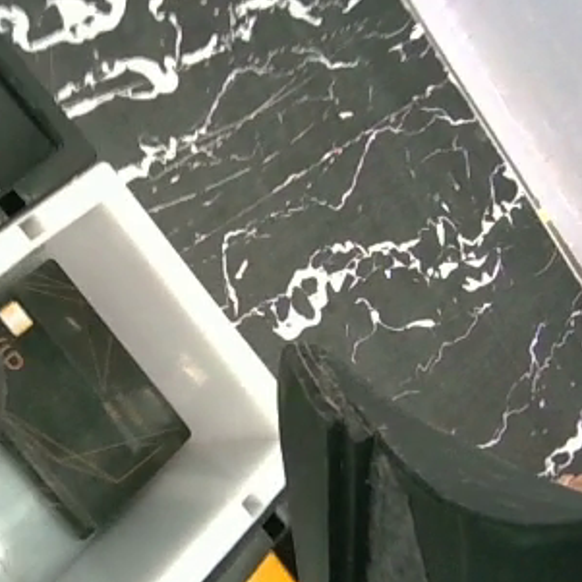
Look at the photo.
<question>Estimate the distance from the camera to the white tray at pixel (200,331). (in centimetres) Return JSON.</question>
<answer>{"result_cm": 25.3}</answer>
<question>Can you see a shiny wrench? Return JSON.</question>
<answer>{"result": false}</answer>
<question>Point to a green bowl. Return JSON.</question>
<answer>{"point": null}</answer>
